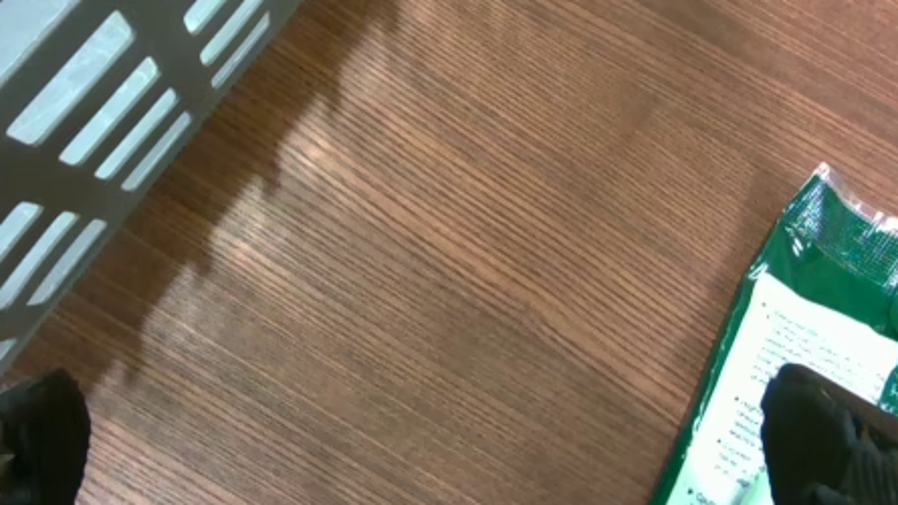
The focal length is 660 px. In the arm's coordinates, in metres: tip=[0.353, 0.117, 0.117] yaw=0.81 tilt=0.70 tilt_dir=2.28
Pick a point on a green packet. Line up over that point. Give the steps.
Green packet: at (860, 304)
Spot straight below the gripper: (396, 366)
Error right in the picture ≈ 0.164 m
Error up in the picture ≈ 0.022 m
Picture right, in the arm's axes = (cos(yaw), sin(yaw)) = (cos(0.81), sin(0.81)) = (0.689, 0.724)
Picture up, in the arm's axes = (-sin(yaw), cos(yaw)) = (-0.724, 0.689)
Move = error right × picture right + error up × picture up = 0.164 × (0.689, 0.724) + 0.022 × (-0.724, 0.689) = (0.097, 0.134) m
New position = tip + move = (0.353, 0.117) + (0.097, 0.134) = (0.450, 0.251) m
Length of the move = √(0.097² + 0.134²) = 0.165 m
Lined up to begin with (within 0.02 m)? 0.165 ≥ 0.02, so no
